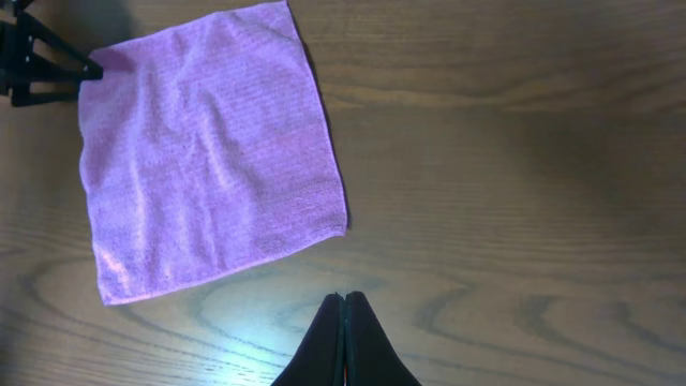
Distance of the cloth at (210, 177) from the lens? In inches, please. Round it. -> Depth: 15 in.
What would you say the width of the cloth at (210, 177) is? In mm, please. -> That'd be about 293 mm.
